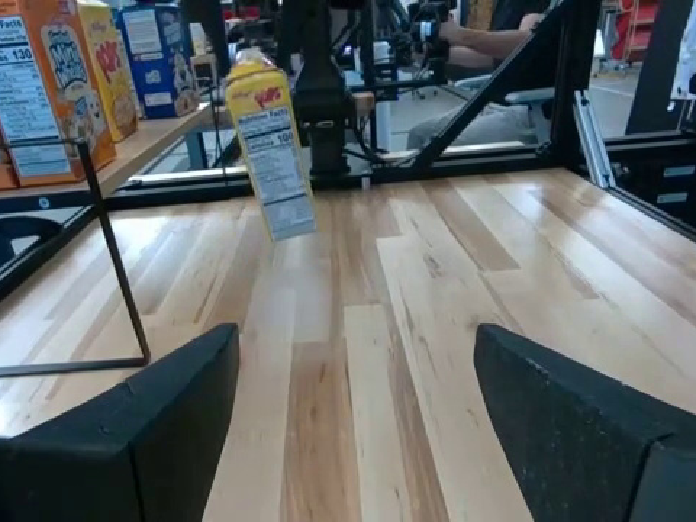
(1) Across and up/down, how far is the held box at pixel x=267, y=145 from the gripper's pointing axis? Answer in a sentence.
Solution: Move 4.8 cm left and 2.2 cm up.
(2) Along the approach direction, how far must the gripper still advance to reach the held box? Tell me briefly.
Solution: About 23.7 cm along the axis.
